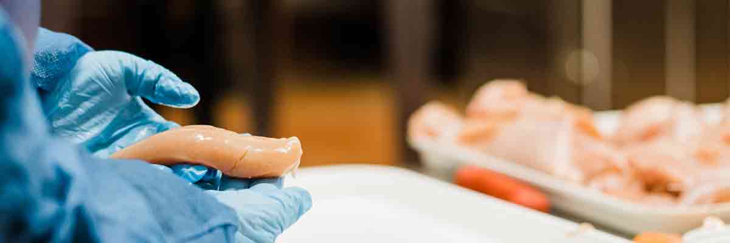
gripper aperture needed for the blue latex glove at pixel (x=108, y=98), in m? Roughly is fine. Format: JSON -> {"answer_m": 0.08}
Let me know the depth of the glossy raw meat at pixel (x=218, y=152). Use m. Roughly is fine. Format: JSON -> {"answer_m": 0.90}
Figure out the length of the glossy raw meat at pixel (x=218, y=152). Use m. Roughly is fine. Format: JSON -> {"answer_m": 0.15}
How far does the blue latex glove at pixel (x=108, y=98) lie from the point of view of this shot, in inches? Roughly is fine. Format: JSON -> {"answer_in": 37}
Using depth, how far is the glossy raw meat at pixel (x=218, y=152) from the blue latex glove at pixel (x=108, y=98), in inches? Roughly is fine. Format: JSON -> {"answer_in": 5}
